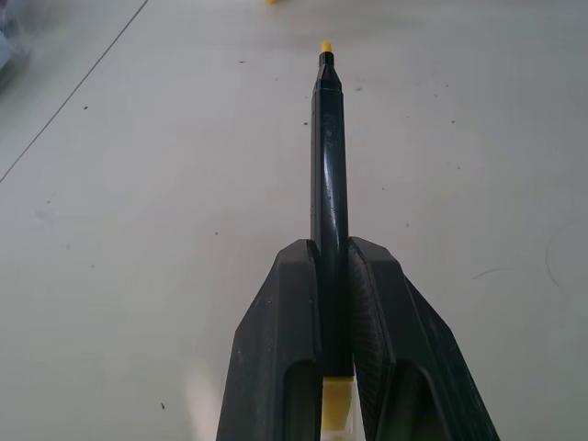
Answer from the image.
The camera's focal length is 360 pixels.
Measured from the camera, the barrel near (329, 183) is 0.10m away.
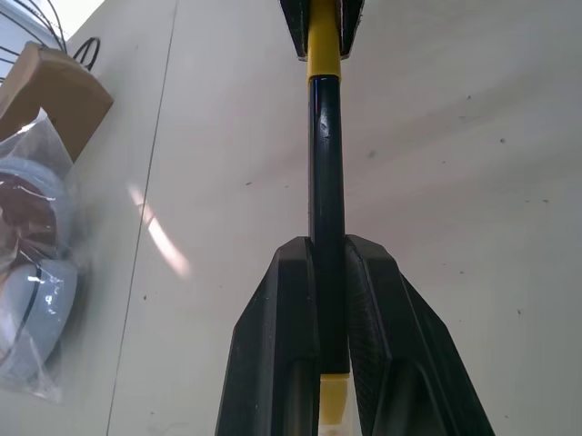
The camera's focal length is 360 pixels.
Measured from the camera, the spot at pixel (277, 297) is 0.07m away.
